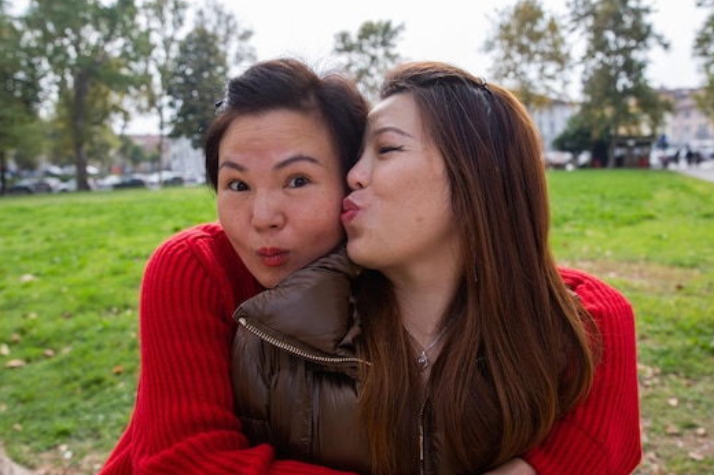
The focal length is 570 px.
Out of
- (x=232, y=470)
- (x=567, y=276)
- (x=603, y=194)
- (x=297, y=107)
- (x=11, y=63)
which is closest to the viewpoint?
(x=232, y=470)

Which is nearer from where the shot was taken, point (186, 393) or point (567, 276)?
point (186, 393)

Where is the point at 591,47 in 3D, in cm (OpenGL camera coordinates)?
(1642, 1334, -3991)

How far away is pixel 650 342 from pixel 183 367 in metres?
5.10

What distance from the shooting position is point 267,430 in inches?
65.5

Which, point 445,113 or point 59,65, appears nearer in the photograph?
point 445,113

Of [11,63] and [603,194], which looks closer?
[603,194]

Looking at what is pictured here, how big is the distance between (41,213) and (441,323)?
1851 centimetres

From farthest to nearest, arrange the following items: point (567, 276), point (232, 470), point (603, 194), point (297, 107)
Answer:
point (603, 194), point (567, 276), point (297, 107), point (232, 470)

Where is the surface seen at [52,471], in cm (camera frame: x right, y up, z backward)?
(-204, -157, -391)

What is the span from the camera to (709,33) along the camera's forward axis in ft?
119

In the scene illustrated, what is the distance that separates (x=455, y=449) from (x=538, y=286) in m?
0.54

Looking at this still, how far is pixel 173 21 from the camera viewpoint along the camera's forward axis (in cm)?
4440

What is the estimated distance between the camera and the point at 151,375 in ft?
5.45

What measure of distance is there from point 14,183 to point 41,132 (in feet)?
32.8

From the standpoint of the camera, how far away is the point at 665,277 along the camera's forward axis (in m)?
7.56

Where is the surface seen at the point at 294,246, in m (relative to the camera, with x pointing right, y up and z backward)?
(-0.19, -0.03, -1.79)

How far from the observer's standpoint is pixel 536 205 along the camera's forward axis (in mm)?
1796

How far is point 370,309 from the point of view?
177cm

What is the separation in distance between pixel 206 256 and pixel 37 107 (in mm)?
44457

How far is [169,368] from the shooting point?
1645 millimetres

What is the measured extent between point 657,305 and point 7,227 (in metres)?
14.4

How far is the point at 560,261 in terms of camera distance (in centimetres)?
836
